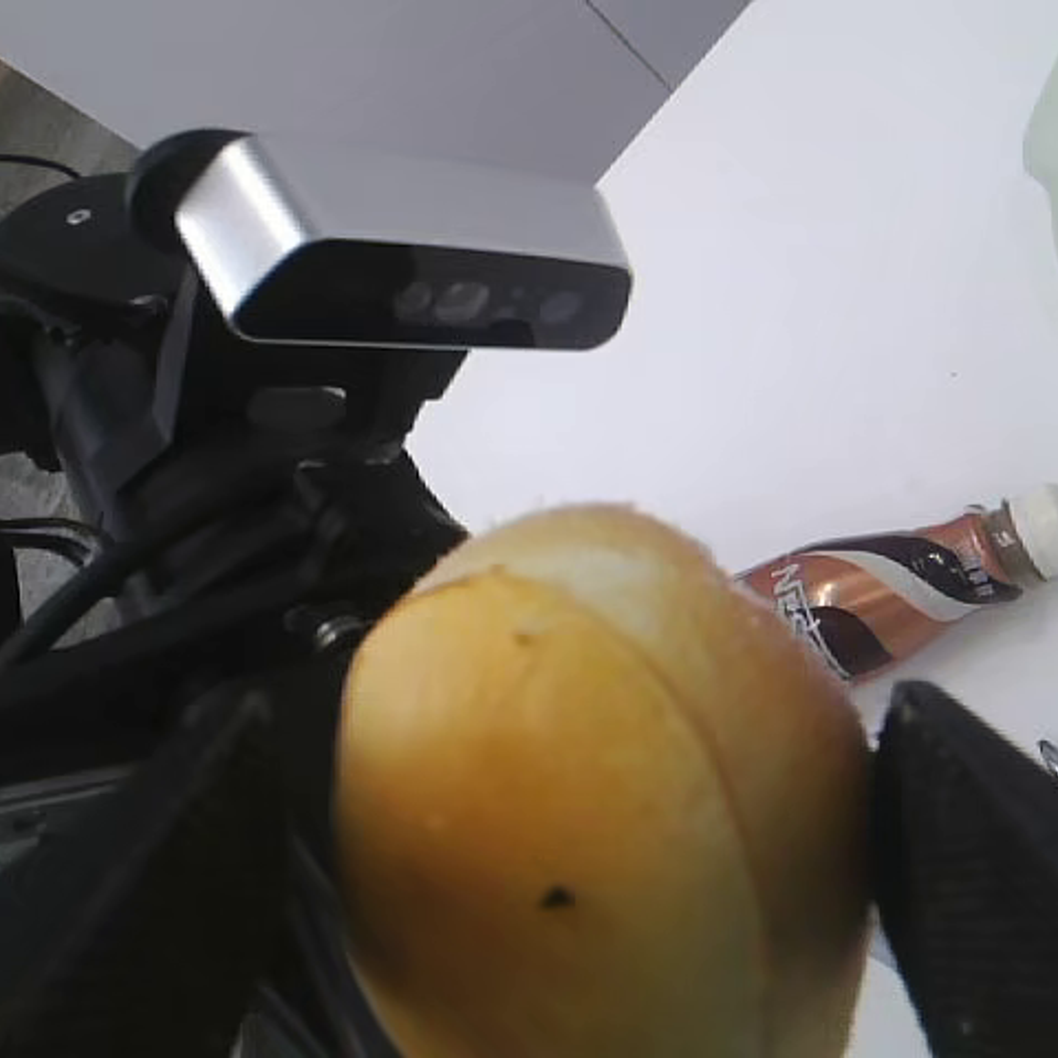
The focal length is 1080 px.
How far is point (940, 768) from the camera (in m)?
0.10
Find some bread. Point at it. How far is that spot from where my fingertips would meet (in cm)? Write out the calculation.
Where the fingertips would meet: at (568, 713), depth ≈ 12.1 cm
Bread: at (602, 772), depth ≈ 9.4 cm
Forward = object depth - fingertip depth = 9.4 - 12.1 = -2.7 cm
Right of the fingertips ≈ 0.3 cm
Down from the fingertips ≈ -0.1 cm
Distance = √(forward² + right² + down²) = √((-2.7)² + 0.3² + (-0.1)²) = 2.7 cm
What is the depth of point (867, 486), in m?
0.49
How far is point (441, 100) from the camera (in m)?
1.41
